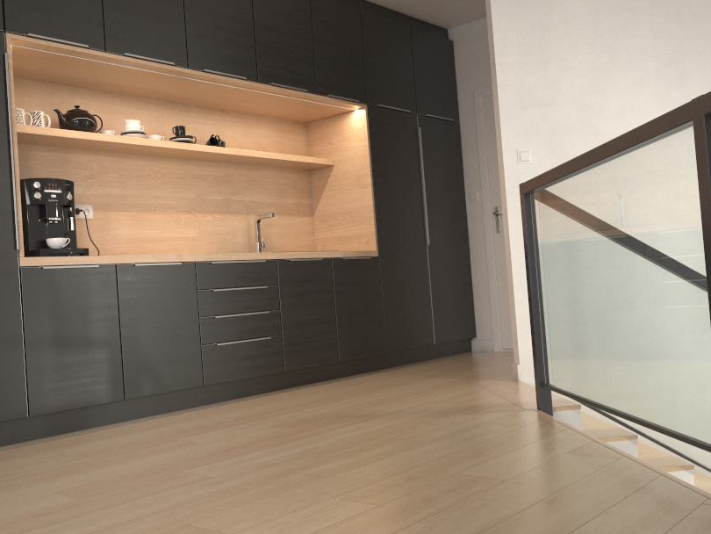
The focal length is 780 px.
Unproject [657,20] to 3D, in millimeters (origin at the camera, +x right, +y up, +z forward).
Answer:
(1745, 1425, 4525)

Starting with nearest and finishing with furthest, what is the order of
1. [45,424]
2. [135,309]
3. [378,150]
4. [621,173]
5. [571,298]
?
1. [621,173]
2. [571,298]
3. [45,424]
4. [135,309]
5. [378,150]

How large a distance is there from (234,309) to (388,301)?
1.43m

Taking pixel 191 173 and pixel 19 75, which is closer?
pixel 19 75

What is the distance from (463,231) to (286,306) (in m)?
2.13

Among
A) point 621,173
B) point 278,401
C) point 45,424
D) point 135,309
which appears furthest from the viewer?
point 278,401

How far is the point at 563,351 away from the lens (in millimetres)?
3121

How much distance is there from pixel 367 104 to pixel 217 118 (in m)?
1.08

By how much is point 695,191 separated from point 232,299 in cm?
298

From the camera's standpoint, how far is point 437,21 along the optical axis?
20.7 feet

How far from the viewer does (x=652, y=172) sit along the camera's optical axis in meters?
2.25

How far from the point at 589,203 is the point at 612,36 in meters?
2.18

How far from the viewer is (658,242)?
2.24 metres

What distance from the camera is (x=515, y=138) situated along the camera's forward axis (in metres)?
4.44

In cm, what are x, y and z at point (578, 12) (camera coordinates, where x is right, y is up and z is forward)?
(128, 146, 449)

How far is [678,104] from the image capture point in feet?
14.8

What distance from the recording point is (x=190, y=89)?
15.5 ft

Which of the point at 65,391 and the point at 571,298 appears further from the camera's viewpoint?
the point at 65,391

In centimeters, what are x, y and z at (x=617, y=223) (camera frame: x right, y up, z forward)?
(84, 14, 252)

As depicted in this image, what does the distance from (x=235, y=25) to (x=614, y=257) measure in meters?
2.99

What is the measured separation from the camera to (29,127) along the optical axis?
400 cm

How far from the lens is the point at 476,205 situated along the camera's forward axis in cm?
641

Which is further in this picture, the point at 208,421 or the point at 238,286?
the point at 238,286
